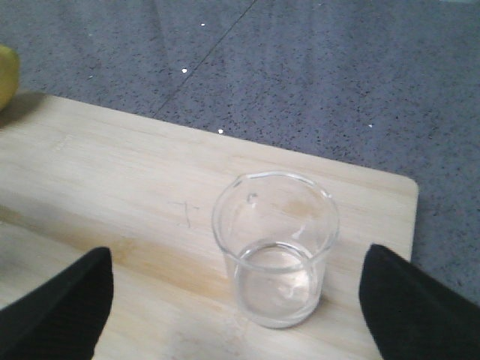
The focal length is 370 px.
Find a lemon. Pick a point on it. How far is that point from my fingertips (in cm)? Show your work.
Where the fingertips would meet: pixel (245, 271), depth ≈ 11.7 cm
Lemon: pixel (9, 56), depth ≈ 27.6 cm
Forward = object depth − fingertip depth = 27.6 − 11.7 = 15.9 cm
Right of the fingertips ≈ -17.5 cm
Down from the fingertips ≈ -11.8 cm
Distance = √(forward² + right² + down²) = √(15.9² + (-17.5)² + (-11.8)²) = 26.4 cm
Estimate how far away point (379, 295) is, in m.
0.104
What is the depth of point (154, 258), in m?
0.200
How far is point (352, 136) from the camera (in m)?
0.285
